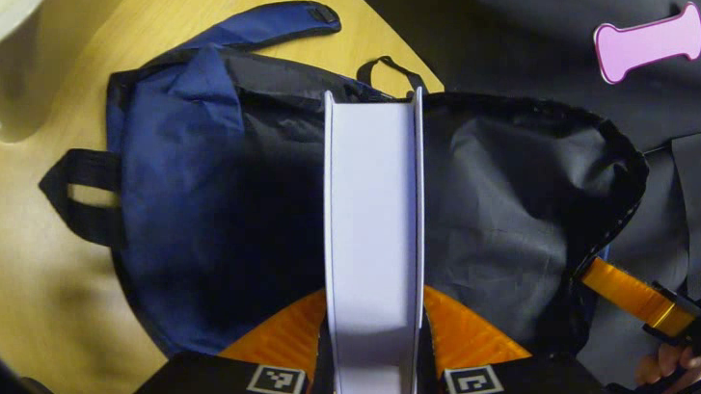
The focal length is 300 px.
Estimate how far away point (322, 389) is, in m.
0.065
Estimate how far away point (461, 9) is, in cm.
42.8
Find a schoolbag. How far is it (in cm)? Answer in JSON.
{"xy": [210, 217], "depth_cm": 16.6}
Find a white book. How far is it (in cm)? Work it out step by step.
Location: (374, 246)
Edges: (324, 255), (423, 254)
Size in pixels = sqrt((423 - 324)^2 + (255 - 254)^2) = 99 px
Real size ≈ 3.8 cm
Distance from the camera = focal length * real size / size in pixels = 300 * 3.8 / 99 = 11.5 cm
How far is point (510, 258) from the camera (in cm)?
15.4
